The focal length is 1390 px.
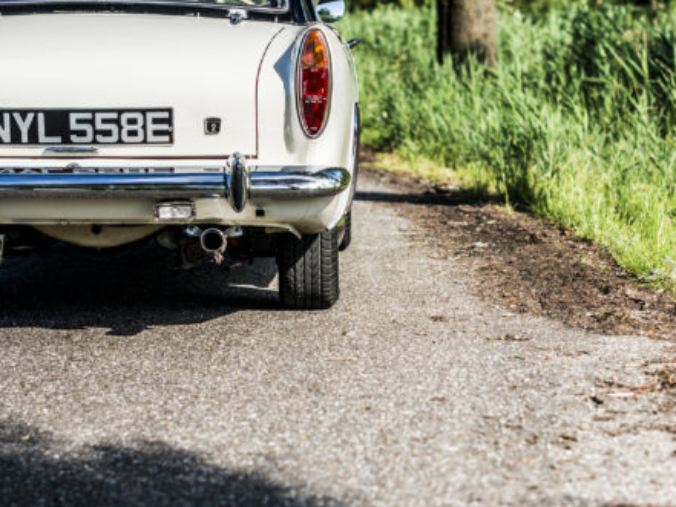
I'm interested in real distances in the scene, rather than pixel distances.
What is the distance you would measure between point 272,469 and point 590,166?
208 inches

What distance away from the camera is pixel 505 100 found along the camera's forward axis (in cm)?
1101

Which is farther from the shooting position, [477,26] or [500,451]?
[477,26]

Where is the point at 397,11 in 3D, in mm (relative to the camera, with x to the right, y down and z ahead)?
(1067, -4264, 24759)

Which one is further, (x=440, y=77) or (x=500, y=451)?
(x=440, y=77)

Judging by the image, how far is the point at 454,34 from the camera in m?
13.7

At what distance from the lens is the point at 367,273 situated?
706 cm

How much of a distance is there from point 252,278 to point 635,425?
3.30 meters

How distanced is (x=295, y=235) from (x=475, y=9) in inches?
327

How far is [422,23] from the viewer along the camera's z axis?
19.1 metres

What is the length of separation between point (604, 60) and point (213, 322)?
17.8ft

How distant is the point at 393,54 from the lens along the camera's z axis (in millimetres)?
17721

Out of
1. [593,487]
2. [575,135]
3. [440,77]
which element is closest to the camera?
[593,487]

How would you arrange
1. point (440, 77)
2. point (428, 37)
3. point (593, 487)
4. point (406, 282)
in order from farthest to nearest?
point (428, 37), point (440, 77), point (406, 282), point (593, 487)

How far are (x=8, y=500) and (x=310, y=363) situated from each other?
1643mm

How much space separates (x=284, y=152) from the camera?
536 cm

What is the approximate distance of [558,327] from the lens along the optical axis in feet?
18.4

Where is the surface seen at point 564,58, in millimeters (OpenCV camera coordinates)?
(1901, -1633, 11628)

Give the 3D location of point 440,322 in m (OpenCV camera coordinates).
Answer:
(0.43, 0.29, 5.79)

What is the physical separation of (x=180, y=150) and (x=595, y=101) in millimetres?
5606

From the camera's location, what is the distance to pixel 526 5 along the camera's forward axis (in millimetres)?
38827

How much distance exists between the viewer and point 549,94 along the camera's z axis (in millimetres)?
11058
